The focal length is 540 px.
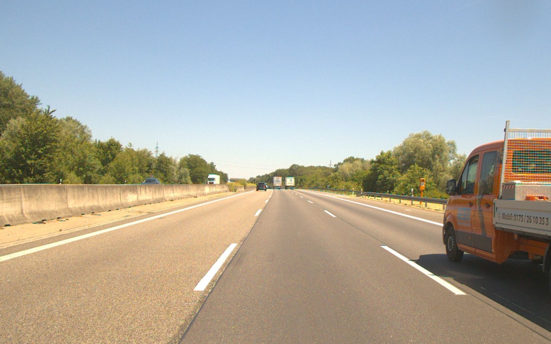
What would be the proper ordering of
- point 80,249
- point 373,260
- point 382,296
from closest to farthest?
point 382,296 < point 373,260 < point 80,249

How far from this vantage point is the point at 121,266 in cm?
958

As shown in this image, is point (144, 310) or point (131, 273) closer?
point (144, 310)

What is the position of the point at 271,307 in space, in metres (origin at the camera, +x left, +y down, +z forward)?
(0.05, 1.58, 6.63)

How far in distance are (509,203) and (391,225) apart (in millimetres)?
11179

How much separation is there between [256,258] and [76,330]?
531cm

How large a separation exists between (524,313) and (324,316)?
7.93 ft

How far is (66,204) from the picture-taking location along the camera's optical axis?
68.3 feet

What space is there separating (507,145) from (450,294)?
2800mm

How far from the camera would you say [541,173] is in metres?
7.51

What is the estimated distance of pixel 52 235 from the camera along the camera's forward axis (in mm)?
14271

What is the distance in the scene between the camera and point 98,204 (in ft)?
80.0

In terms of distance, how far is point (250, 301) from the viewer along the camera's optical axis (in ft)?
22.8

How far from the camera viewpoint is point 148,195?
33746mm

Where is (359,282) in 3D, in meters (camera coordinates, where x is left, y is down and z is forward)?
(-1.28, 1.61, 8.21)

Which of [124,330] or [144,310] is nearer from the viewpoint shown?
[124,330]

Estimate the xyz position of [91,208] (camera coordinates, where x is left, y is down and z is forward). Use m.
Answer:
(7.82, 1.47, 23.34)

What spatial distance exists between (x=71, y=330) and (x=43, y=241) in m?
8.10

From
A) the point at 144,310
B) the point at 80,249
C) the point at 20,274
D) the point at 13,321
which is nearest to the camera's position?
the point at 13,321

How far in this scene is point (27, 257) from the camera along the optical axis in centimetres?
1038

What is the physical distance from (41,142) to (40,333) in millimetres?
66442

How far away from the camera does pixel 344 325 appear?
5766mm

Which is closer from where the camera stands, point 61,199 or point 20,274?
point 20,274
